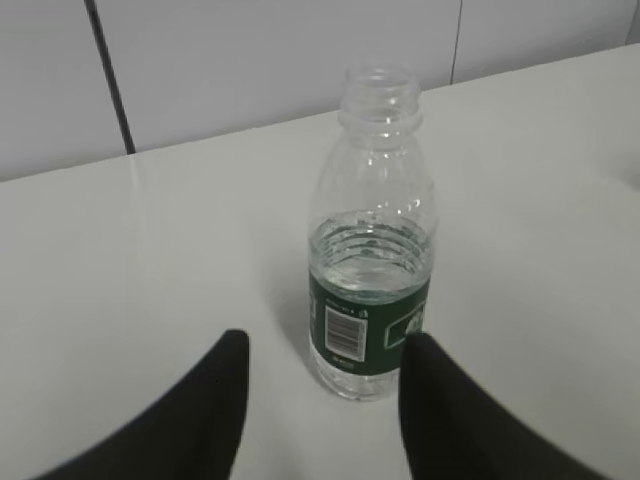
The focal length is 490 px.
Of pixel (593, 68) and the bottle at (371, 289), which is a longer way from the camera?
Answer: Probably pixel (593, 68).
